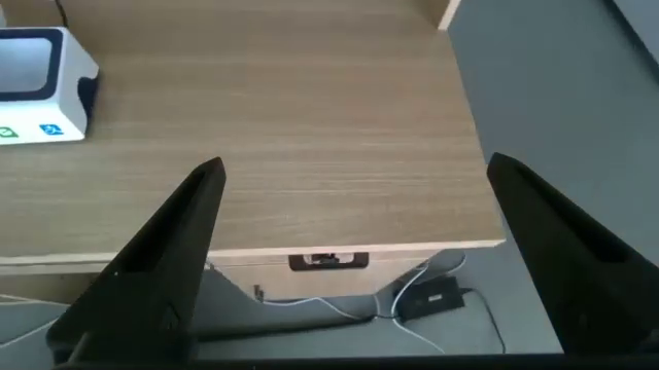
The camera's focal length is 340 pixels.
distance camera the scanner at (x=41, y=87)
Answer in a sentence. The estimated depth of the scanner at (x=41, y=87) from the camera is 33.4 cm.
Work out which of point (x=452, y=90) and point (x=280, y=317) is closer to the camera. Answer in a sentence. Between point (x=280, y=317) and point (x=452, y=90), the nearer to the camera turns out to be point (x=452, y=90).
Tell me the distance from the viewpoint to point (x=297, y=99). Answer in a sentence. The distance between the camera and point (x=297, y=99) comes out to 44.0 cm.
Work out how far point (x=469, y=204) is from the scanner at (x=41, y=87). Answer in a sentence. The segment joining point (x=469, y=204) and the scanner at (x=41, y=87) has a length of 47.8 cm.
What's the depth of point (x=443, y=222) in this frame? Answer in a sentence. The camera sees point (x=443, y=222) at a depth of 38.5 cm.
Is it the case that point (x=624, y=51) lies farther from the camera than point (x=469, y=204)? Yes
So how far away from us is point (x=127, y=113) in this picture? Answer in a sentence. The estimated depth of point (x=127, y=113) from the camera is 40.6 cm.
